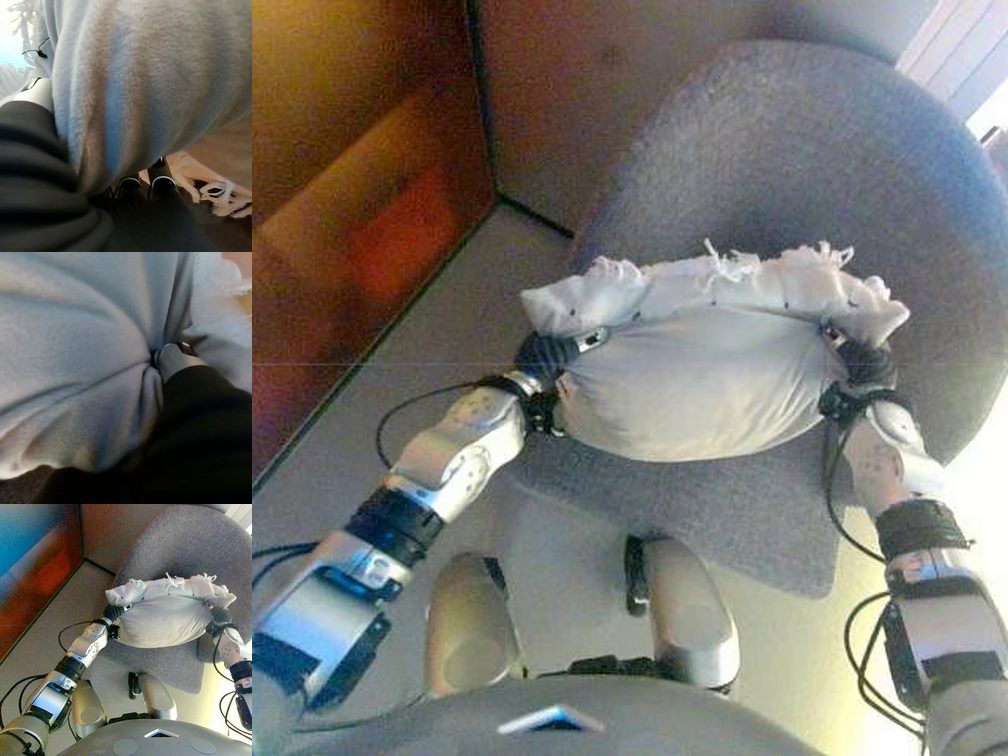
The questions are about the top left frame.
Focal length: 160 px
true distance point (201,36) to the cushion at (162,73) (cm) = 2
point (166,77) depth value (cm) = 6
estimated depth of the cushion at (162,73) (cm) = 6
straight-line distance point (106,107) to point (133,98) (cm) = 1
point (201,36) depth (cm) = 6
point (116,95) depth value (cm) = 6
